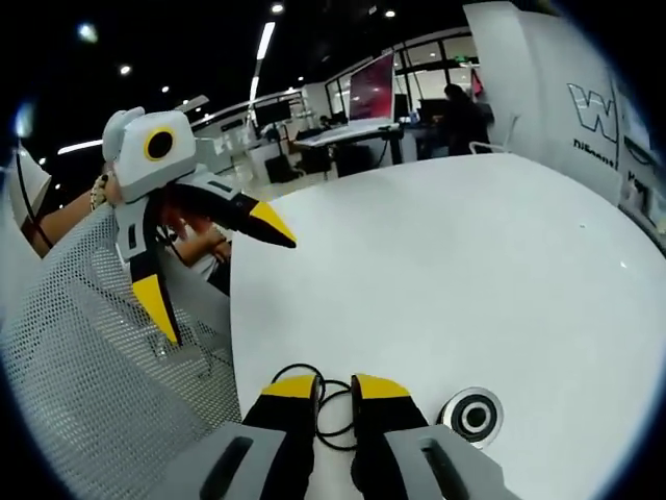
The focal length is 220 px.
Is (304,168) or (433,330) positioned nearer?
(433,330)

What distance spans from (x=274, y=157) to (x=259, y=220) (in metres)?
3.402

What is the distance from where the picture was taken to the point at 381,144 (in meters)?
1.902

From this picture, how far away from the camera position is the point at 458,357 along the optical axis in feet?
0.450

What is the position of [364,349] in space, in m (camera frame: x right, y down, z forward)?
(0.023, 0.065, 0.162)

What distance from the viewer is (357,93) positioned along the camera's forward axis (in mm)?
606

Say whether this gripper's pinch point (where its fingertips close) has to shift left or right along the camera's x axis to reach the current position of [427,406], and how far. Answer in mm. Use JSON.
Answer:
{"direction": "right", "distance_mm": 57}

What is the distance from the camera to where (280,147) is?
2977 millimetres

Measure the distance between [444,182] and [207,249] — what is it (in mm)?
728

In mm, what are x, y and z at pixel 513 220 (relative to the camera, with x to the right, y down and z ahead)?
(283, -72, 261)

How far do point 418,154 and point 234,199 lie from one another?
196.9 cm

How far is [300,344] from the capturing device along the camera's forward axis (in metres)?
0.176

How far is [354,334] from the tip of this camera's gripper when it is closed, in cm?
5.0

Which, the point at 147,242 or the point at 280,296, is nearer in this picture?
the point at 147,242

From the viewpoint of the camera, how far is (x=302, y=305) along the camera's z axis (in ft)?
0.690

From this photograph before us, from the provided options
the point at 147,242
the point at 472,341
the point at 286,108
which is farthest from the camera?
the point at 286,108

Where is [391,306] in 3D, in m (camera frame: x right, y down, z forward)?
(0.050, 0.037, 0.190)

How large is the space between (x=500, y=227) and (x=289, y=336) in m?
0.310

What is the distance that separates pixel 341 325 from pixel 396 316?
0.048m

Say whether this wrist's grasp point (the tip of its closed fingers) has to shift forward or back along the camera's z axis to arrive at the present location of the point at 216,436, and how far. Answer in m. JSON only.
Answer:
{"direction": "back", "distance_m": 0.080}

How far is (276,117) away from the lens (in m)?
2.616

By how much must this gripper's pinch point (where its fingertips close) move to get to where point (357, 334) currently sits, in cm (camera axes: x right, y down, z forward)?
(1.4, -0.5, 4.8)

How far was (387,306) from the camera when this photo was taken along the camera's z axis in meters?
0.190

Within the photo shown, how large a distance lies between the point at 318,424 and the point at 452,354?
0.357ft

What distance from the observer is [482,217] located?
278 mm

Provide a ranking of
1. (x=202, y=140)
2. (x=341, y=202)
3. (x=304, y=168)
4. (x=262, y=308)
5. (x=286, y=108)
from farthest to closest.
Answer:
(x=202, y=140) → (x=304, y=168) → (x=286, y=108) → (x=341, y=202) → (x=262, y=308)
